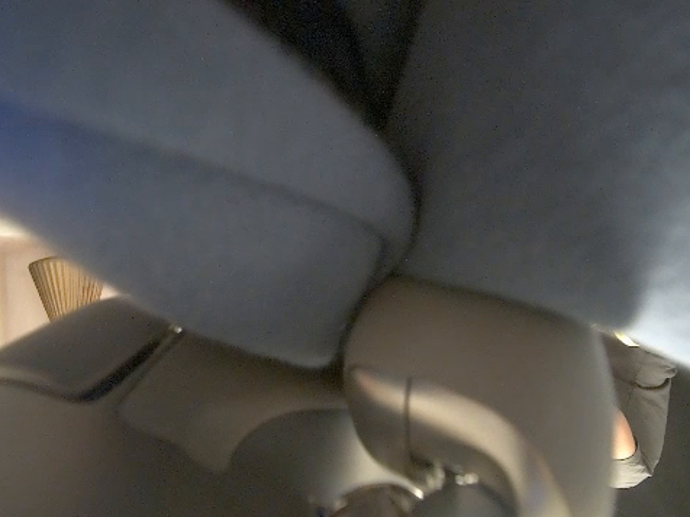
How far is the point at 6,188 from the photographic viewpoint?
0.147 feet

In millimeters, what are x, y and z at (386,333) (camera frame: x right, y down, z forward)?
(7, 12, 56)

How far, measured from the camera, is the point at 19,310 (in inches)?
13.95

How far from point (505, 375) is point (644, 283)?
0.081ft

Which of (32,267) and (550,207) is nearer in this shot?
(550,207)

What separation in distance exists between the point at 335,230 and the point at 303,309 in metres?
0.014

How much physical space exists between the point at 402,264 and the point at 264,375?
0.107 feet

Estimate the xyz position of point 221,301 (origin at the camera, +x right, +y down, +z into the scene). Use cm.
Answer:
(-2.1, 0.7, 5.4)

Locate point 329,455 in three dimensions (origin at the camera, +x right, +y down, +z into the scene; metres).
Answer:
(-0.003, 0.035, 0.060)

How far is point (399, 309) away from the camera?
0.058m

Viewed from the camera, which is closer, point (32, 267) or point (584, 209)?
point (584, 209)

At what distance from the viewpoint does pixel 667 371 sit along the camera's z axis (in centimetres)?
93.4

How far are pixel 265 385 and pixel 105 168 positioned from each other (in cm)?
4.2

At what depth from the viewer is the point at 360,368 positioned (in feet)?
0.179

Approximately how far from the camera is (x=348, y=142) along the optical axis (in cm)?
5.0

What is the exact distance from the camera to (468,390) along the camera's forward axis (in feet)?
0.163

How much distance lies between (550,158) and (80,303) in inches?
19.79

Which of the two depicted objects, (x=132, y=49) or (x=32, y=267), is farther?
(x=32, y=267)

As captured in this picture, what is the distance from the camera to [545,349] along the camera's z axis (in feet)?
0.172

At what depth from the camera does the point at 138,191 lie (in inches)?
1.86

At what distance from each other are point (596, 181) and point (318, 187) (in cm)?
4.1
